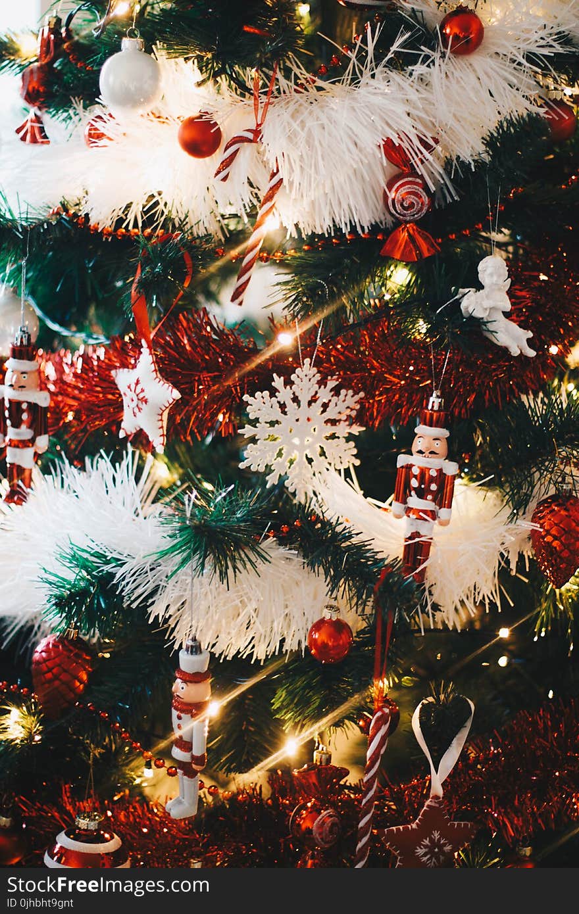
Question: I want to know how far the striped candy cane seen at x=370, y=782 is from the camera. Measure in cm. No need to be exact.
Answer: roughly 85 cm

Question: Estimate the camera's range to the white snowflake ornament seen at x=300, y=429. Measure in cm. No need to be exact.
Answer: roughly 85 cm

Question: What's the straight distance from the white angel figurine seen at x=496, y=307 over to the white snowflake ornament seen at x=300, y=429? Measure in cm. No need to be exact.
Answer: roughly 16 cm

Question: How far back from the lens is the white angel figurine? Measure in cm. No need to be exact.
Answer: roughly 81 cm

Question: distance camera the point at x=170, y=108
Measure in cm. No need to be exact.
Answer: roughly 87 cm

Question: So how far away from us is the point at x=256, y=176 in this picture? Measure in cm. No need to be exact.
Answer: roughly 85 cm

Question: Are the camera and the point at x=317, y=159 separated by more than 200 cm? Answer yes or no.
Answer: no

